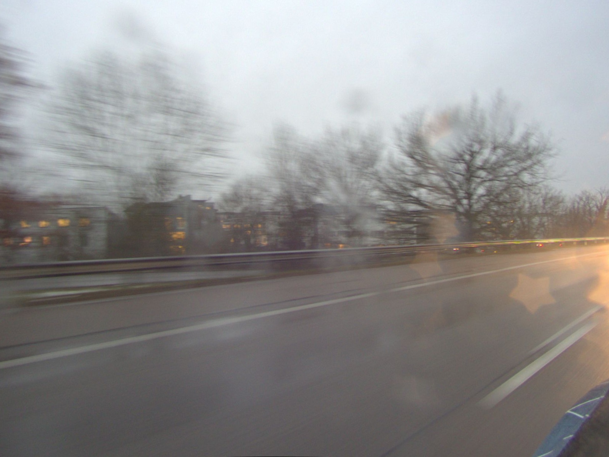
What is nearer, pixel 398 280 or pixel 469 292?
pixel 469 292

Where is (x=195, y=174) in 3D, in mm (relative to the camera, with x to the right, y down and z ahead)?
(-4396, -2106, 14909)

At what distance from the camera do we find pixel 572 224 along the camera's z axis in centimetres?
5086

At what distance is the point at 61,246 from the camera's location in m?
26.7

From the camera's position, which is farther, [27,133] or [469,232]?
[469,232]

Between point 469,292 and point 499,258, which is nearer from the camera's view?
point 469,292

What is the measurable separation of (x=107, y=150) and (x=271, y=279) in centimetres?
874

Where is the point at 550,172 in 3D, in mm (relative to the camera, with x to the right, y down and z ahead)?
(19576, -4344, 31834)

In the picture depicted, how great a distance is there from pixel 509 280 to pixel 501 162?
769 inches

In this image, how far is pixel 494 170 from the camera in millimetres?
30340

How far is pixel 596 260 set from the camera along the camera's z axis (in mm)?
18665

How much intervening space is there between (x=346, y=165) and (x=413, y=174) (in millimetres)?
5395

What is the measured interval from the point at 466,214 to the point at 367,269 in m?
19.4

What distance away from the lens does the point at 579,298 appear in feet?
28.0

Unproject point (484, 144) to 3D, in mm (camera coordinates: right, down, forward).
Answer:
(12510, -5664, 27409)

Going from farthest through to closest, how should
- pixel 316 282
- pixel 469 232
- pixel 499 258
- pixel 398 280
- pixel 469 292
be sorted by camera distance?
pixel 469 232 > pixel 499 258 > pixel 398 280 > pixel 316 282 > pixel 469 292

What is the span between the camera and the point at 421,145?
25431mm

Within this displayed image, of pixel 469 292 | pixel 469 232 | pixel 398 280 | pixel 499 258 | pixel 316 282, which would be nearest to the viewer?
pixel 469 292

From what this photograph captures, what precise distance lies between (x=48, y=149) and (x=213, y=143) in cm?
603

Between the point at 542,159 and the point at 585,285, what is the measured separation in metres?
22.0

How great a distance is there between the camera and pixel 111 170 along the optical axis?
13558mm

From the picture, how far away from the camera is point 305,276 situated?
37.6 feet

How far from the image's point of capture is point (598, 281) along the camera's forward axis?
11.1 metres
